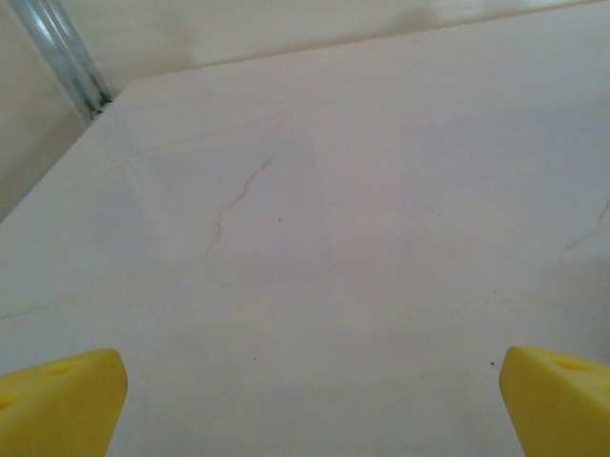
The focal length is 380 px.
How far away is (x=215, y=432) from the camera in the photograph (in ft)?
0.47

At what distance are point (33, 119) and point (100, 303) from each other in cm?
32.5

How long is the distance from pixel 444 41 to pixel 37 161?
45.1cm

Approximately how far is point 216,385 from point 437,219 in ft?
0.46

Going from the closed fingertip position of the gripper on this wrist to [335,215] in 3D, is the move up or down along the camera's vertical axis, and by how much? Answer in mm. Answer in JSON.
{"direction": "up", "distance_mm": 42}

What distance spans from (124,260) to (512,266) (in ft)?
0.70

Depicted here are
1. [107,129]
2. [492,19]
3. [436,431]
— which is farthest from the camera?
[492,19]

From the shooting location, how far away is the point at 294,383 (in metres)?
0.15

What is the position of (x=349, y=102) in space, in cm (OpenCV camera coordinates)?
(3.8, -10.8, 32.2)

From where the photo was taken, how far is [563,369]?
7.6 cm

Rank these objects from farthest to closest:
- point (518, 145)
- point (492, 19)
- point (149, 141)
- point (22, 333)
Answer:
point (492, 19) → point (149, 141) → point (518, 145) → point (22, 333)

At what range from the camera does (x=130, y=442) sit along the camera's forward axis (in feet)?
0.48

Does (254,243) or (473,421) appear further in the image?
(254,243)

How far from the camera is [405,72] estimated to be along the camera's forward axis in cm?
34.4

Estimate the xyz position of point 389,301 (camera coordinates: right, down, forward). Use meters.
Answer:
(0.039, 0.034, 0.173)

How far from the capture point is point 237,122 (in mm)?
333

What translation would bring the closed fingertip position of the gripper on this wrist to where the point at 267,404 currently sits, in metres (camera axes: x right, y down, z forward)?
(-0.017, 0.035, 0.055)

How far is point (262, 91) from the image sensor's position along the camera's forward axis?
0.37 metres

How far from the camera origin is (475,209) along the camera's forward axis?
0.20 m

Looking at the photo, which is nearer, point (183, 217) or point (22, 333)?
point (22, 333)

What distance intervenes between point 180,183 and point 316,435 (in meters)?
0.20

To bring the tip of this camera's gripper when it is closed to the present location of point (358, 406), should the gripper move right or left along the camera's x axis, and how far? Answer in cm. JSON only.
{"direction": "right", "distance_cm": 1.9}

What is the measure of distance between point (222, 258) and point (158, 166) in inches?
5.22

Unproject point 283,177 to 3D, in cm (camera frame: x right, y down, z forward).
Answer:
(-1.5, -3.5, 25.8)

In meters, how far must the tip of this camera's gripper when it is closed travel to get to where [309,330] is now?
0.08

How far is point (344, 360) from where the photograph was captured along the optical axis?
156 millimetres

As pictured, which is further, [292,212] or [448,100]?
[448,100]
